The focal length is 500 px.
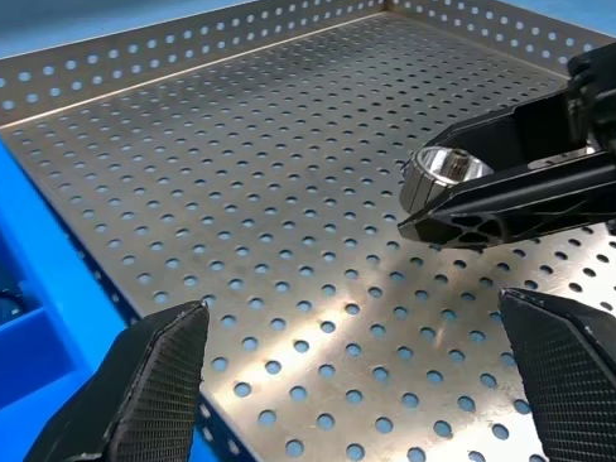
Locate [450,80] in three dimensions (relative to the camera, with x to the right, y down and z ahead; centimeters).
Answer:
(11.1, -11.8, 38.9)

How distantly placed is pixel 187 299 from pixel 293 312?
0.154 ft

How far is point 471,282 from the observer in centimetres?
23.1

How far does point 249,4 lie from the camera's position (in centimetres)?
39.5

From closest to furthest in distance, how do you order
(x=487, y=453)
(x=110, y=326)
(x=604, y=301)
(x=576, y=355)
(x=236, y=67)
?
(x=576, y=355), (x=110, y=326), (x=487, y=453), (x=604, y=301), (x=236, y=67)

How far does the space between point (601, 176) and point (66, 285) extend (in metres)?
0.168

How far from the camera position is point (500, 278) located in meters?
0.234

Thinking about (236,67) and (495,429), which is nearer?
(495,429)

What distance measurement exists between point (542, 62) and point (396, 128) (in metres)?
0.172

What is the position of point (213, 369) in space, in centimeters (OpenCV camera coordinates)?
(-3.6, 5.4, 19.0)

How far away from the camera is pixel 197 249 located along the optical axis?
0.242m

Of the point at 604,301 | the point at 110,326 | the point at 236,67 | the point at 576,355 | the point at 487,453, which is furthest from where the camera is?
the point at 236,67

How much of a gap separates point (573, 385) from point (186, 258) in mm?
188

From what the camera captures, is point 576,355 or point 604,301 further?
point 604,301

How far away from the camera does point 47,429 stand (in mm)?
64

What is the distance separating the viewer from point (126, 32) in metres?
0.344

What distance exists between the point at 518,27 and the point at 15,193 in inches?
15.88

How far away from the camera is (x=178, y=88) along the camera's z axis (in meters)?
0.357

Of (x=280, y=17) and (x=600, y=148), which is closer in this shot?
(x=600, y=148)

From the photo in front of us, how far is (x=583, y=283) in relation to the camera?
9.36 inches

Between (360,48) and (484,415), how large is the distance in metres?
0.329

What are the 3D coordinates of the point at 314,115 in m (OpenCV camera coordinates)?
(0.005, -0.078, 0.340)

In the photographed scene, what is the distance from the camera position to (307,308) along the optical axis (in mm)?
216
